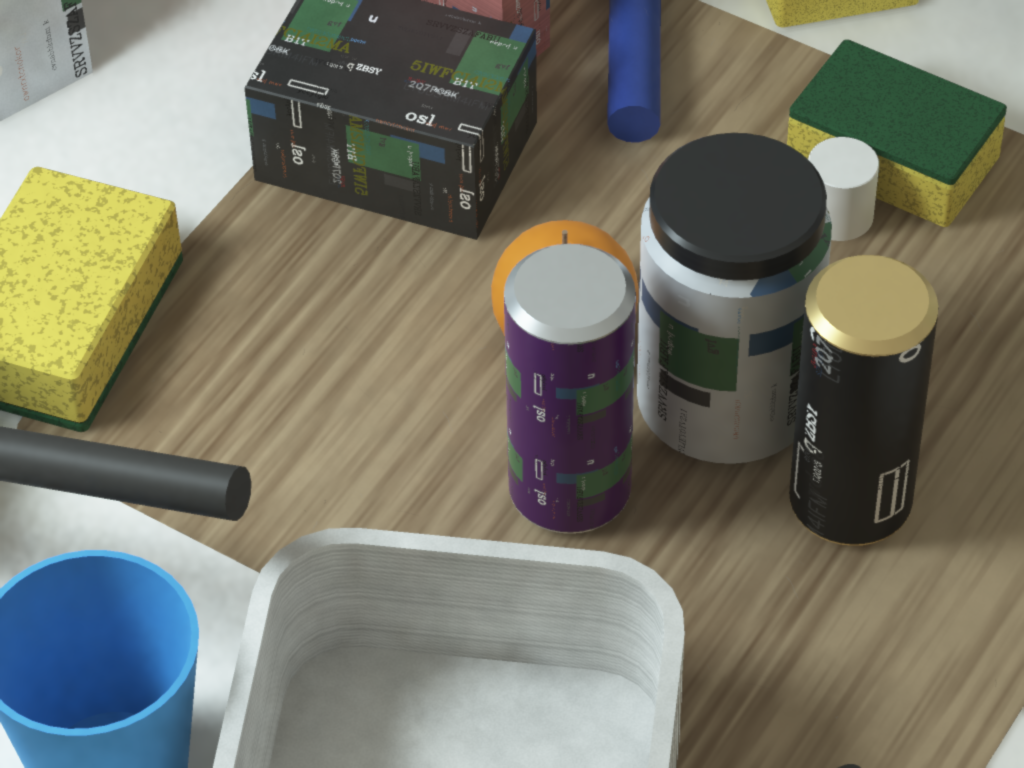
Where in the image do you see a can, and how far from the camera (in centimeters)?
(861, 398), 129.8 centimeters

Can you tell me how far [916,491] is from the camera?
1397 millimetres

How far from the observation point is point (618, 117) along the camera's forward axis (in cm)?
151.9

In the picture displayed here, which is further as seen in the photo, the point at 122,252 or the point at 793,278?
the point at 122,252

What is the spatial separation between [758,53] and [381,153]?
212mm

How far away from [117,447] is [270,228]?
25.0 centimetres

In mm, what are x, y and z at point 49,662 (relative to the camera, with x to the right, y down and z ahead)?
(-185, 112, 1294)

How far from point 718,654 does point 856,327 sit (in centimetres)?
15.7

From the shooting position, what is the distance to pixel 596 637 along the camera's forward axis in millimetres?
1318

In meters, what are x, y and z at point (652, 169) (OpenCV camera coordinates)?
(0.066, -0.101, 1.521)

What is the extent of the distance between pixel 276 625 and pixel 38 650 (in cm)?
9.5

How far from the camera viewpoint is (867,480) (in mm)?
1339

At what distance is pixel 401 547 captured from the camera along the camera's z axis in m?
1.288

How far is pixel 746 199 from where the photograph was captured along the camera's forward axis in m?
1.324

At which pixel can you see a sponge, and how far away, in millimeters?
[77, 291], 1425 millimeters

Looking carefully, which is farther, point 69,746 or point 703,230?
point 703,230

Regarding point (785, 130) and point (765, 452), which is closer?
point (765, 452)

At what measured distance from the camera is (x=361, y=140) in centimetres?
147.0

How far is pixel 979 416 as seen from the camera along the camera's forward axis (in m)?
1.423
